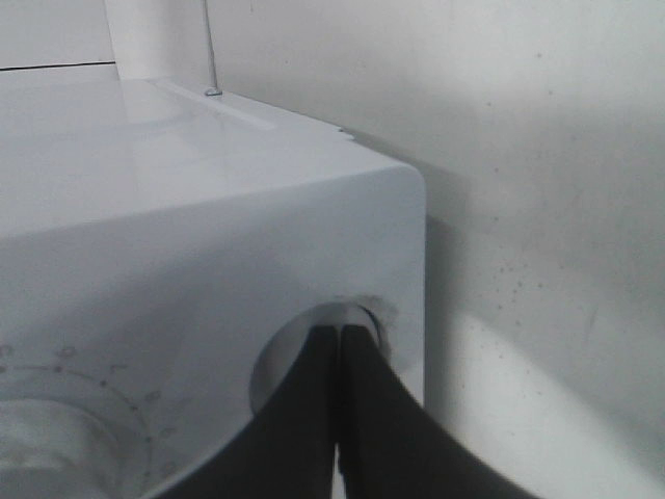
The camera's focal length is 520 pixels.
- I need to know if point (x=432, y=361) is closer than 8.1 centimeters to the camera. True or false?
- False.
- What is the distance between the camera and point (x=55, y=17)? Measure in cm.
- 78.1 centimeters.
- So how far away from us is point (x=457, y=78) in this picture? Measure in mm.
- 128 millimeters.
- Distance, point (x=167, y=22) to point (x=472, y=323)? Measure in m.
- 0.390 meters.
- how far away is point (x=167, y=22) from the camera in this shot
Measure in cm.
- 43.0 centimeters.
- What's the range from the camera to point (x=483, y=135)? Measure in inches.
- 4.9 inches.
